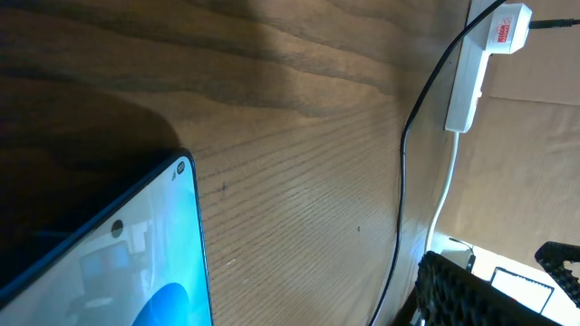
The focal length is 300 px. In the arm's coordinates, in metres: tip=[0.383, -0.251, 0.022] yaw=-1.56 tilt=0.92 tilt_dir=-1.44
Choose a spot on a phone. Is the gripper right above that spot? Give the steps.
Phone: at (121, 276)
Spot straight below the gripper: (218, 229)
Offset right in the image ≈ -0.040 m
Offset up in the image ≈ 0.011 m (measured in the arm's xy plane; from this camera angle, the point appears below the landing spot)
Image right, in the arm's axes = (cos(yaw), sin(yaw)) = (cos(-1.56), sin(-1.56)) = (0.011, -1.000)
Image up, in the arm's axes = (-sin(yaw), cos(yaw)) = (1.000, 0.011)
Move = offset right × image right + offset up × image up = -0.040 × (0.011, -1.000) + 0.011 × (1.000, 0.011) = (0.011, 0.040) m
Goal = tip + move = (0.383, -0.251) + (0.011, 0.040) = (0.394, -0.211) m
Length of the move = √(0.011² + 0.040²) = 0.041 m
Lined up (within 0.02 m)? 0.041 ≥ 0.02, so no
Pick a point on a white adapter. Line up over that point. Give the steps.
White adapter: at (498, 36)
Spot straight below the gripper: (218, 229)
Offset right in the image ≈ 0.351 m
Offset up in the image ≈ 0.085 m
Image right, in the arm's axes = (cos(yaw), sin(yaw)) = (cos(-1.56), sin(-1.56)) = (0.011, -1.000)
Image up, in the arm's axes = (-sin(yaw), cos(yaw)) = (1.000, 0.011)
Move = offset right × image right + offset up × image up = 0.351 × (0.011, -1.000) + 0.085 × (1.000, 0.011) = (0.089, -0.350) m
Goal = tip + move = (0.383, -0.251) + (0.089, -0.350) = (0.472, -0.601) m
Length of the move = √(0.089² + (-0.350)²) = 0.361 m
Lined up before moving (within 0.02 m)? 0.361 ≥ 0.02, so no
